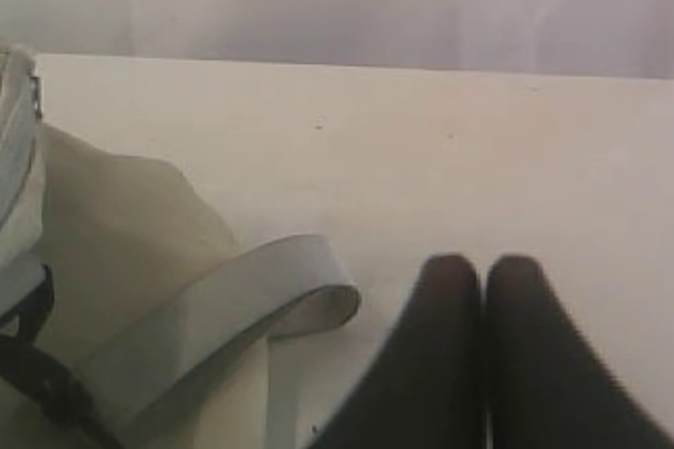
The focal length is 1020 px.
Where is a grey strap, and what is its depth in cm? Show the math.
Pixel: (286, 287)
Edge pixels: (90, 392), (340, 264)
Size in pixels = √((340 - 90)² + (392 - 264)²) = 281 px
True size ≈ 11.7 cm
Depth = focal length × true size / size in pixels = 1020 × 11.7 / 281 = 42.5 cm
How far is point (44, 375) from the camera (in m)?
0.37
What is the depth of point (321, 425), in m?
0.41
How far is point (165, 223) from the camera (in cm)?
45.9
